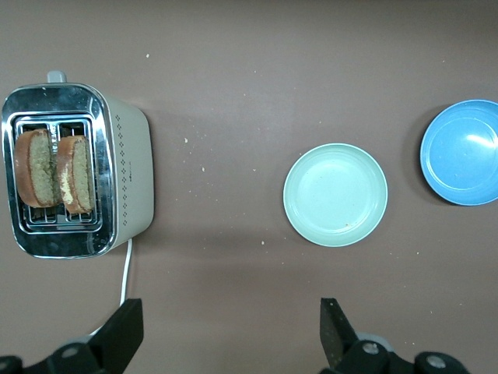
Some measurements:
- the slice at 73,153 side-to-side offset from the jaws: 214 mm left
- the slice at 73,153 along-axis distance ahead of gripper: 221 mm
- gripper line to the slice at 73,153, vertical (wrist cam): 89 mm up
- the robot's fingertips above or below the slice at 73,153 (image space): below
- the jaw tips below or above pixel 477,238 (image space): below
